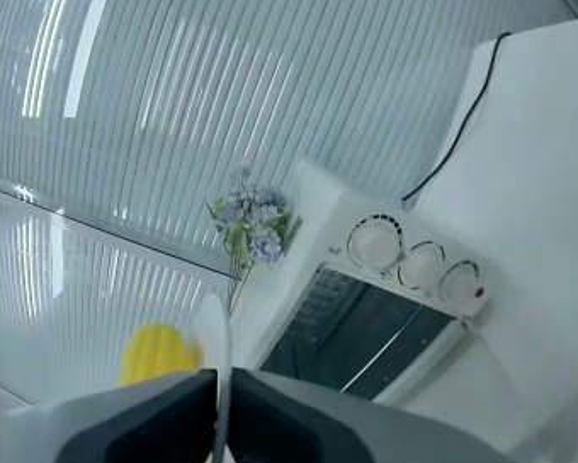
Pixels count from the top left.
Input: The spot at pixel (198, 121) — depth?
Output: 17.6 inches.
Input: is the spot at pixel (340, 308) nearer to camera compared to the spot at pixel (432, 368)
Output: No.
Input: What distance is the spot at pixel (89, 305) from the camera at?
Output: 21.4 inches.
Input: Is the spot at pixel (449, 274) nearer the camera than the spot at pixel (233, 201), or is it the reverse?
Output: The spot at pixel (449, 274).
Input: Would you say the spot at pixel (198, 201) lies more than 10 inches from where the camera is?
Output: Yes.
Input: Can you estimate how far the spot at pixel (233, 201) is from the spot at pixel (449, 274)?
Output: 10.9 inches.
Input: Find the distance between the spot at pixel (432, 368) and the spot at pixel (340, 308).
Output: 9.8 inches.
